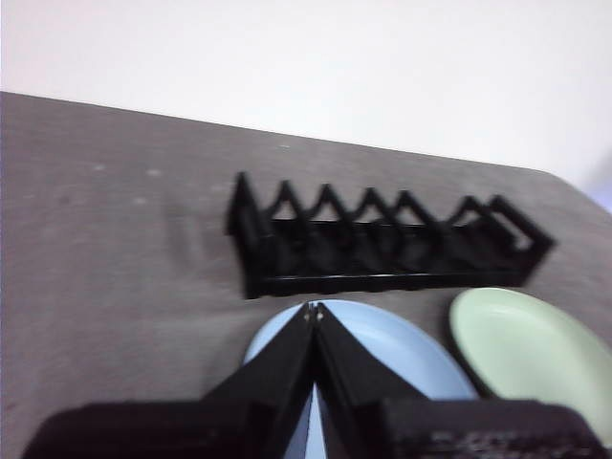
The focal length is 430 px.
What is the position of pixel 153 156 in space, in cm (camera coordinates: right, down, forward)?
(-22.1, -10.2, 60.2)

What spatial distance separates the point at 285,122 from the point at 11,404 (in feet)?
2.039

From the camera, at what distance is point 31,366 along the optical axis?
309 mm

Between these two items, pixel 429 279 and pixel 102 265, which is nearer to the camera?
pixel 102 265

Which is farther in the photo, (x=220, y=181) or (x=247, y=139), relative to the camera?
(x=247, y=139)

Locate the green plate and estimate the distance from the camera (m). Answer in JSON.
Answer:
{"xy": [535, 350], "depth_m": 0.489}

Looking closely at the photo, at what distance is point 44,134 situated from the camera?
1.853 ft

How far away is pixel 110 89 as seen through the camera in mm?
673

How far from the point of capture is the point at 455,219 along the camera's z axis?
0.629m

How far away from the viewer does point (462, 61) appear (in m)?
0.832

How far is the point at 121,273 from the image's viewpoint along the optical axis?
0.407 meters

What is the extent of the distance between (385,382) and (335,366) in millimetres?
12

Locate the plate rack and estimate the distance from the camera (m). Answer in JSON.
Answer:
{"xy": [382, 250], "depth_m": 0.525}

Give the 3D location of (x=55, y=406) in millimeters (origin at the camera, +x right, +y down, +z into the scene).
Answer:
(-172, 118, 292)

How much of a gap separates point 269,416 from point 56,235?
0.429m

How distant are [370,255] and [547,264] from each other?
344 millimetres

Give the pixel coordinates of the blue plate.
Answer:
(382, 354)

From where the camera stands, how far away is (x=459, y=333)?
1.509 feet

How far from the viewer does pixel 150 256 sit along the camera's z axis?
0.437m

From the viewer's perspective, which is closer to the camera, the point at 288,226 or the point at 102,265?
the point at 102,265
